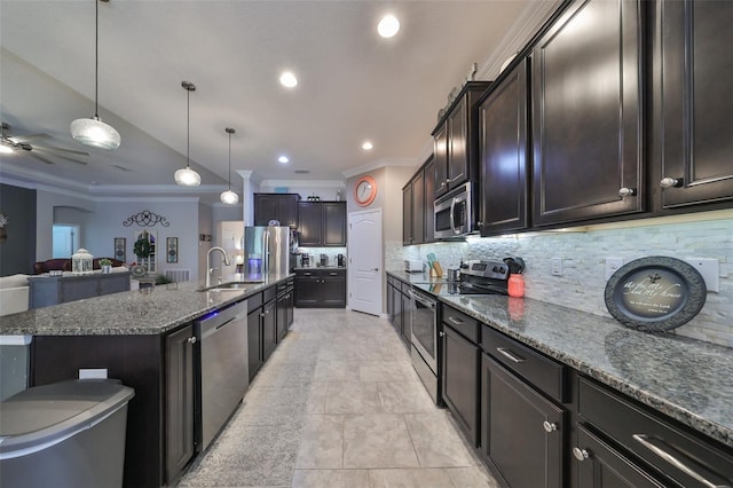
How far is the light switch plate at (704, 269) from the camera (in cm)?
94.6
